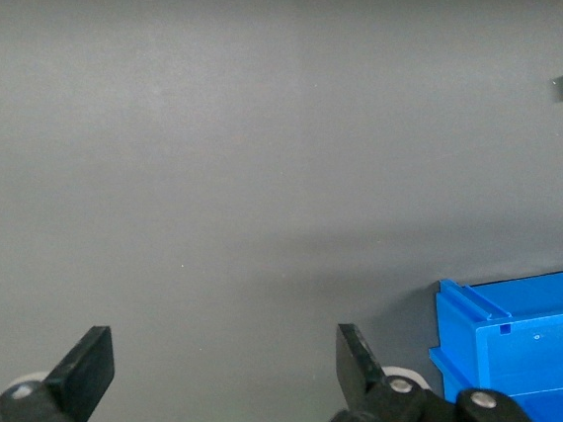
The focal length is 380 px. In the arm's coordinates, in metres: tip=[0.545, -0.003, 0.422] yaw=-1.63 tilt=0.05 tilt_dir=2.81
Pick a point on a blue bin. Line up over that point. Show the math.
Blue bin: pixel (500, 329)
Going straight down, the gripper lands at: (247, 209)
Gap right in the image ≈ 0.311 m
Gap up in the image ≈ -0.134 m
Image right, in the arm's axes = (cos(yaw), sin(yaw)) = (cos(-1.63), sin(-1.63)) = (-0.059, -0.998)
Image up, in the arm's axes = (-sin(yaw), cos(yaw)) = (0.998, -0.059)
Move = gap right × image right + gap up × image up = 0.311 × (-0.059, -0.998) + (-0.134) × (0.998, -0.059) = (-0.152, -0.302) m
New position = tip + move = (0.545, -0.003) + (-0.152, -0.302) = (0.393, -0.305) m
Distance to move = √((-0.152)² + (-0.302)²) = 0.338 m
Lined up to begin with (within 0.02 m)? 0.338 ≥ 0.02, so no
